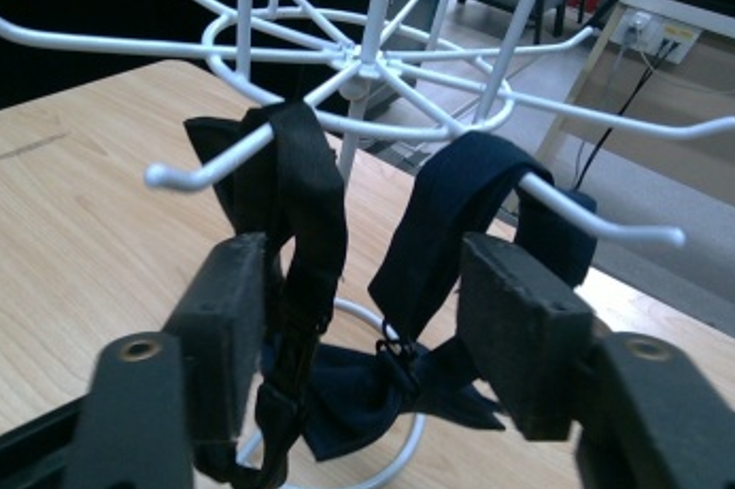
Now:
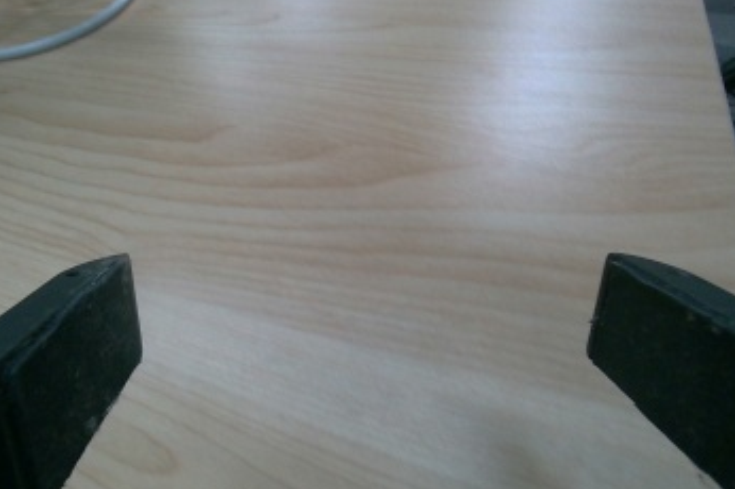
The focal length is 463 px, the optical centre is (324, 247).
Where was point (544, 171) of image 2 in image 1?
out of view
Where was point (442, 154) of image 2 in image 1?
out of view
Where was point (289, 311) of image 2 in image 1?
out of view
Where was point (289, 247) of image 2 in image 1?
out of view
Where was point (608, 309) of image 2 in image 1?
on the gripper
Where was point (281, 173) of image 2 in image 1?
out of view
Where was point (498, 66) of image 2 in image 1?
out of view
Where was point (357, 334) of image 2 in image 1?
out of view
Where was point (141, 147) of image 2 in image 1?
out of view
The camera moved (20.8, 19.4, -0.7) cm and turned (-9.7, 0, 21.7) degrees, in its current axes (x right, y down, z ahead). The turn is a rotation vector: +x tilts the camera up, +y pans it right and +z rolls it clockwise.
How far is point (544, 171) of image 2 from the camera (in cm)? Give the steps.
In image 1: out of view, so can't triangulate
Depth ≈ 17.4 cm
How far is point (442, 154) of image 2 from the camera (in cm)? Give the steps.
In image 1: out of view, so can't triangulate
Depth ≈ 18.4 cm
